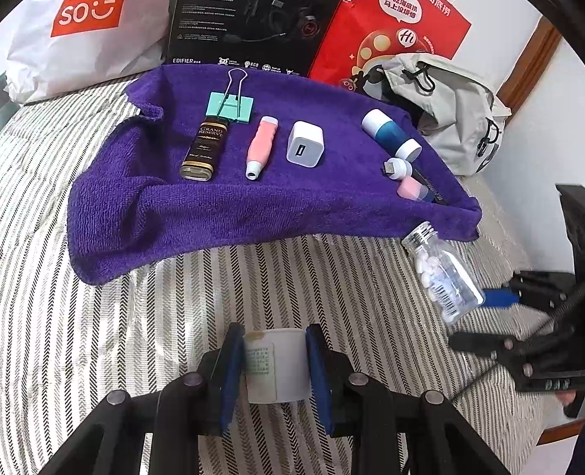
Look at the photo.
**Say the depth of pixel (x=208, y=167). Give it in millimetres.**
163 millimetres.

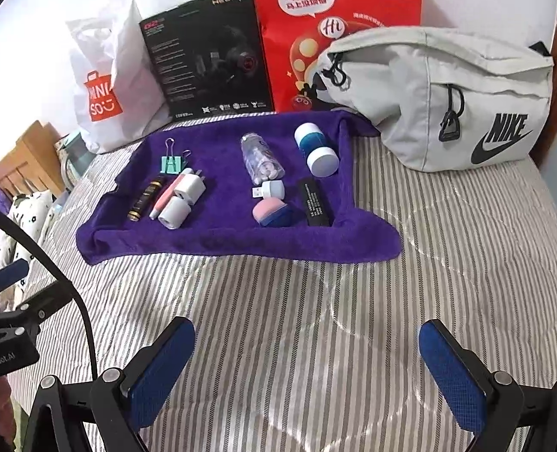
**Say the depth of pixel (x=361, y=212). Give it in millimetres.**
229 millimetres.

